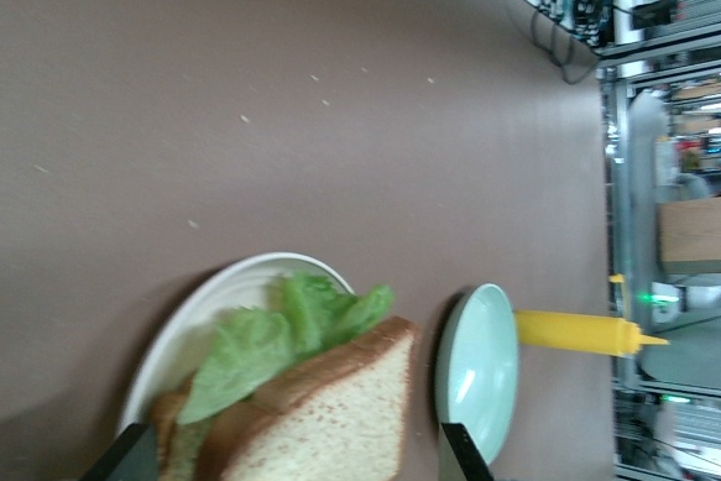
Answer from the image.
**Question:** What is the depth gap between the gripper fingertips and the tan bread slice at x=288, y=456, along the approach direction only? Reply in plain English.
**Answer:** Close to 0.047 m.

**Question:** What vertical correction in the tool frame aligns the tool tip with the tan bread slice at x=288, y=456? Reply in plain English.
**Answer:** 0.034 m down in the tool frame.

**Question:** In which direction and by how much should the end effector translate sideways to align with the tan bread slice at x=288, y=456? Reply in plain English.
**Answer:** Around 0.008 m left.

